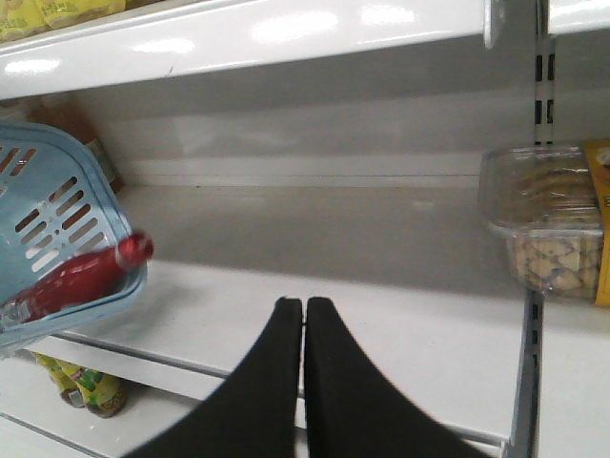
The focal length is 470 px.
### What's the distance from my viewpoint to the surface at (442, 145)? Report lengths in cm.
about 59.9 cm

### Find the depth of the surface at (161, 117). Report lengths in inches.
about 32.3 in

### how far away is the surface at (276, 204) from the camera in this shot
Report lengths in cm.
about 71.6 cm

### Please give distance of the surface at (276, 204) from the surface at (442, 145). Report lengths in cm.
about 25.7 cm

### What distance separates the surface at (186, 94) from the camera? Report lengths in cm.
about 76.5 cm

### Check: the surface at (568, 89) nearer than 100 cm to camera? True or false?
true

